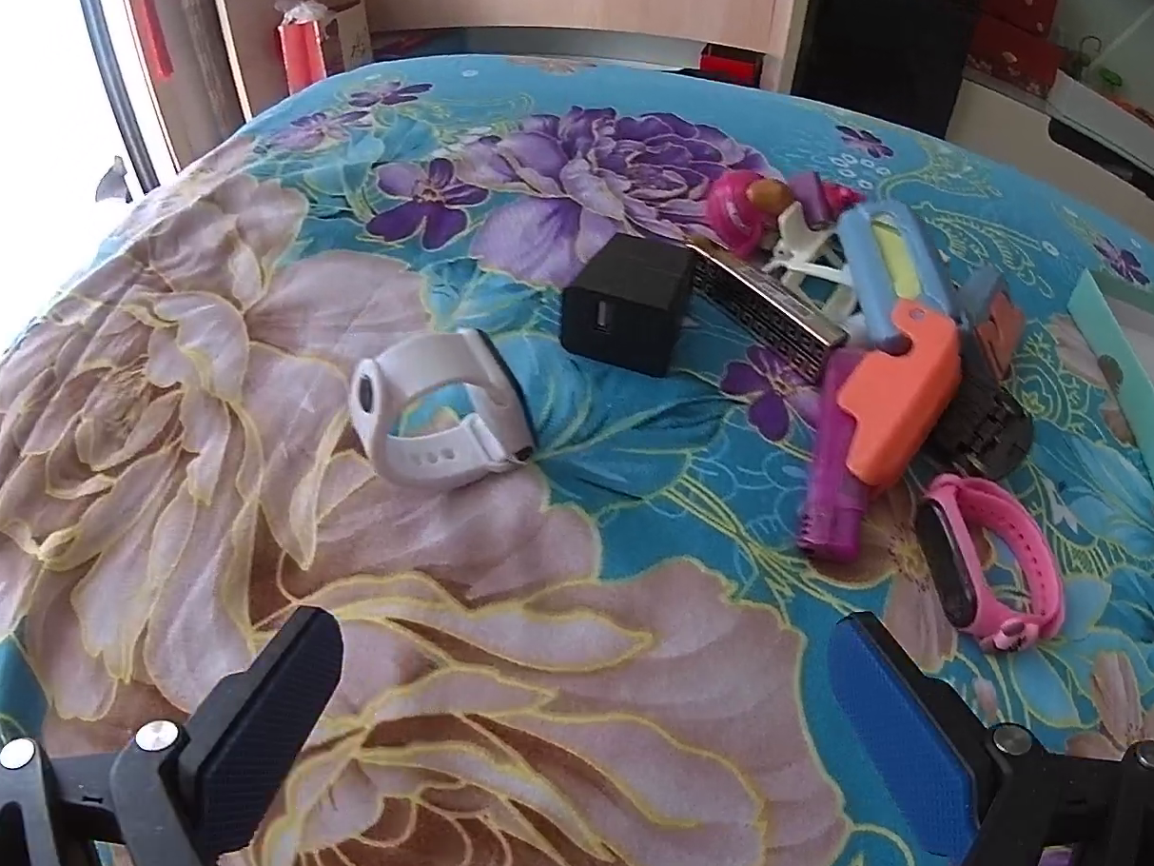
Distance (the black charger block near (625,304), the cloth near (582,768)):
148 millimeters
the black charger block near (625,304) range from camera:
199 millimeters
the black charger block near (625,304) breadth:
41 millimeters
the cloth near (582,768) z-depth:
134 millimeters
